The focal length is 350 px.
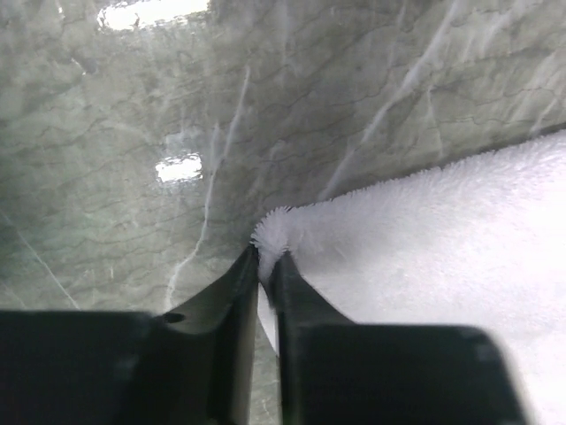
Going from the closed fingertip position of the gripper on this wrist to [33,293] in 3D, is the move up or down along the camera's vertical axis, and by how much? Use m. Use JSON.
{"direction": "down", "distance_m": 0.018}

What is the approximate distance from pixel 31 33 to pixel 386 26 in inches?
4.31

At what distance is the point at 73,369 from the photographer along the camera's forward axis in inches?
1.23

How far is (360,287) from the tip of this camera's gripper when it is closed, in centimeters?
4.7

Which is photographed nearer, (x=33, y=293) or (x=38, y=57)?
(x=38, y=57)

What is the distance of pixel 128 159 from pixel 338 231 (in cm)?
8.6

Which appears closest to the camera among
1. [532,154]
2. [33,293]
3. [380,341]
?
[380,341]

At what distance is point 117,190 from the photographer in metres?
0.13

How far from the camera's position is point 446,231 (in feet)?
0.48

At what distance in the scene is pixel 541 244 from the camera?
0.497 ft

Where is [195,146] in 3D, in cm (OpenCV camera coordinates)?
(-3.1, -2.5, 12.6)

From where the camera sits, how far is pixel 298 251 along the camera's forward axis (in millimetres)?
149

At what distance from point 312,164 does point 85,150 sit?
0.272ft

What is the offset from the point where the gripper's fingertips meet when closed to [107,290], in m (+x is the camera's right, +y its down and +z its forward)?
(-0.075, 0.017, 0.009)

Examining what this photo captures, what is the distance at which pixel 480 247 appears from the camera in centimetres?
15.2

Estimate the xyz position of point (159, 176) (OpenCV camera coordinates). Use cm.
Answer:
(-4.6, -1.4, 13.1)

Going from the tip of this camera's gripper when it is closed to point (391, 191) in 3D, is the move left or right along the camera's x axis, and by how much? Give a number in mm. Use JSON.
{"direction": "right", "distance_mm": 50}

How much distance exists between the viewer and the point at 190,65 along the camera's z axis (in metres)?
0.11

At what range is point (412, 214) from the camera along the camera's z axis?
0.466ft

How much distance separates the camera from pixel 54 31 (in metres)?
0.10

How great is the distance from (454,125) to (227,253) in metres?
0.10

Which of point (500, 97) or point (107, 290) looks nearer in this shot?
point (500, 97)

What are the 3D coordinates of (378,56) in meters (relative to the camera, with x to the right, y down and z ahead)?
(0.032, -0.052, 0.113)

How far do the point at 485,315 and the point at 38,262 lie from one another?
0.21 meters

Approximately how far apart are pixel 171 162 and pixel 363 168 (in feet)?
0.24

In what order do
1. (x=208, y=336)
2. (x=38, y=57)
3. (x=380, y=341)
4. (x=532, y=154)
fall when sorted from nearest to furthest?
(x=380, y=341)
(x=208, y=336)
(x=38, y=57)
(x=532, y=154)

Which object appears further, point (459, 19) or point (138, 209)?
point (138, 209)
